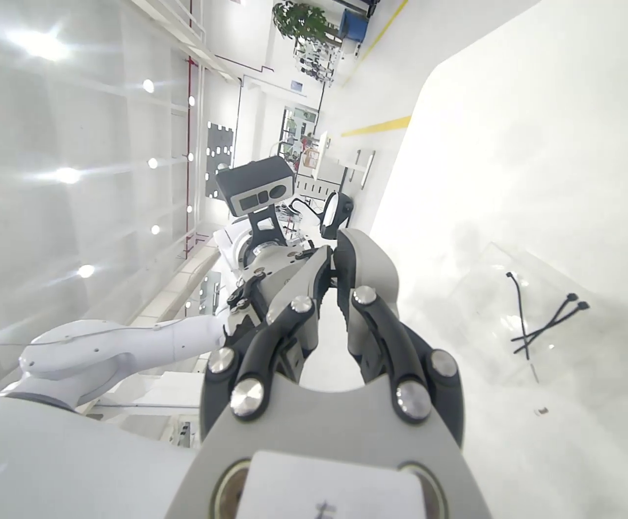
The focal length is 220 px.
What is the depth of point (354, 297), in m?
0.09
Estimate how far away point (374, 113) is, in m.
2.90
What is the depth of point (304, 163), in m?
2.96
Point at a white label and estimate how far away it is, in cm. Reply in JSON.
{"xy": [284, 485], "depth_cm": 4.2}
